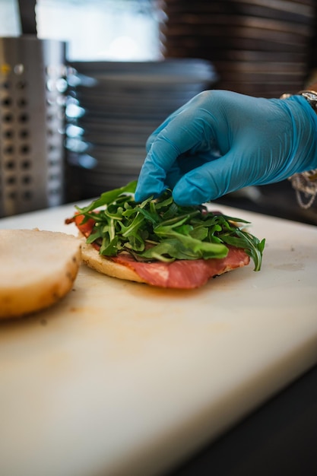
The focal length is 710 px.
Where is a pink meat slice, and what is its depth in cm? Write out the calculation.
Pixel: (185, 269)
Endpoints: (115, 261), (248, 261)
Size in the image = 248 - 115 = 133 px
Actual size ≈ 8.8 cm
Distance from the camera = focal length · actual size / size in the image = 710 · 8.8 / 133 = 47.0 cm
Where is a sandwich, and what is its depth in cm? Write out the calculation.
Pixel: (161, 240)
Endpoints: (65, 222), (261, 254)
Size in the image = √((261 - 65)² + (254 - 222)²) = 199 px
Actual size ≈ 13.8 cm
Distance from the camera = focal length · actual size / size in the image = 710 · 13.8 / 199 = 49.2 cm
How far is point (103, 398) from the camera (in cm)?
38.1
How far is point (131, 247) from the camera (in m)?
0.489
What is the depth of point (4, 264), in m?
0.435
